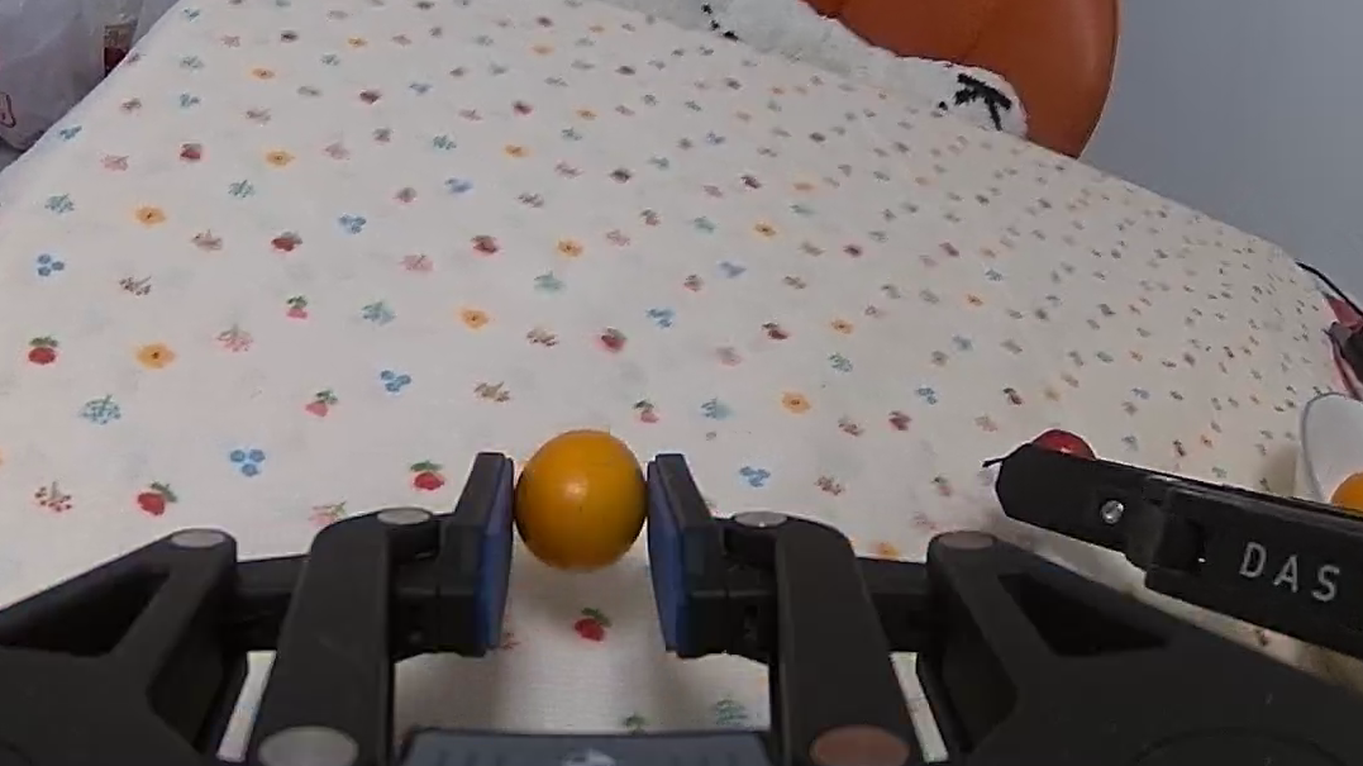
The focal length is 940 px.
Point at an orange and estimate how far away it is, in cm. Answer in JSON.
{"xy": [584, 484], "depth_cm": 14.7}
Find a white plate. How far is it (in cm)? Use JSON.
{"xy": [1343, 438], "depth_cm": 29.9}
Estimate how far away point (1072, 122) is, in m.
0.686
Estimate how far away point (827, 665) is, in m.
0.073
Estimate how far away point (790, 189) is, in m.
0.361
